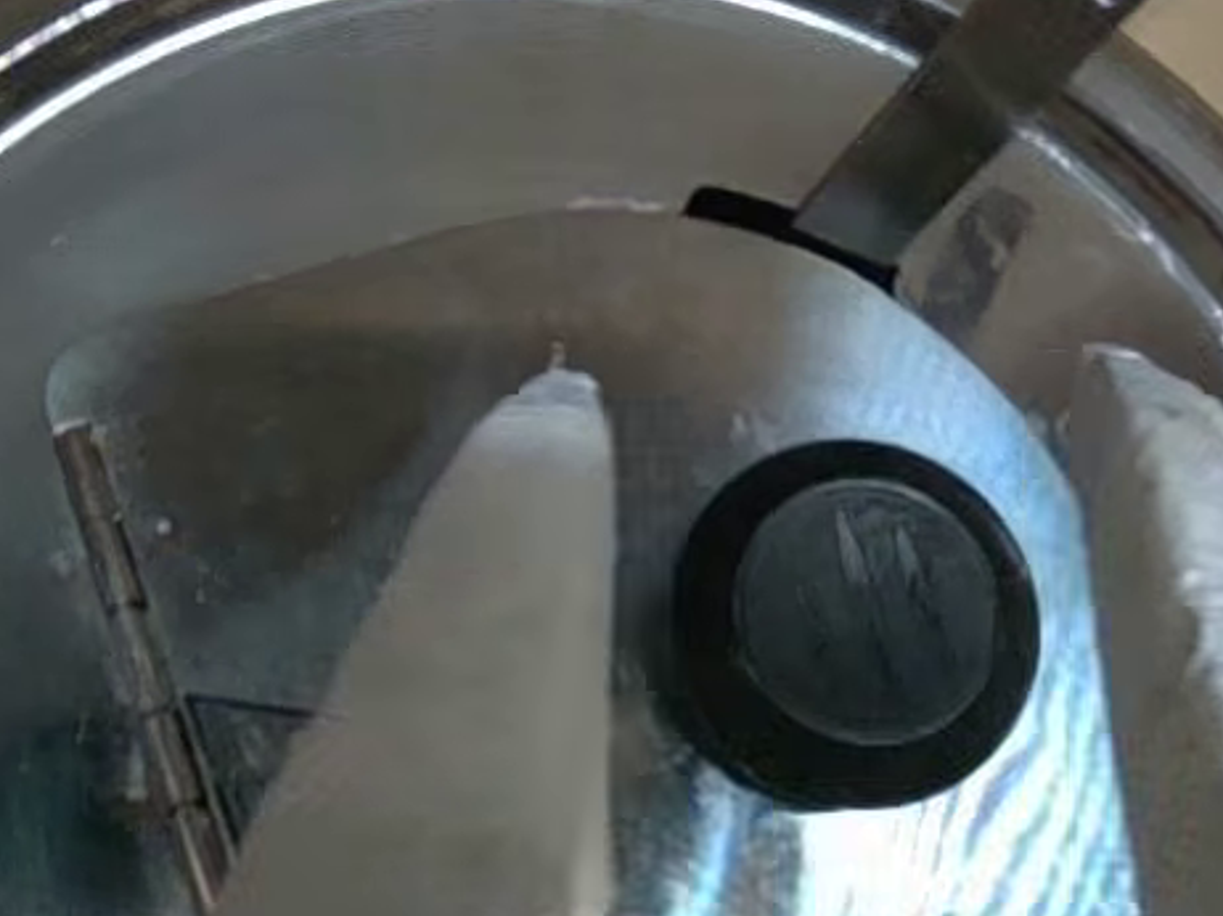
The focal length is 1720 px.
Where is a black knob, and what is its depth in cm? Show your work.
Position in the image: (856, 618)
Edges: (671, 626), (1039, 626)
Span in the image = 1039 − 671 = 368 px
Physical span ≈ 4.3 cm
Depth = focal length × physical span / span in the image = 1720 × 4.3 / 368 = 20.1 cm
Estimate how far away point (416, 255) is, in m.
0.23
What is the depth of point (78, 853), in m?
0.20
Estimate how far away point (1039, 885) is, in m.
0.21
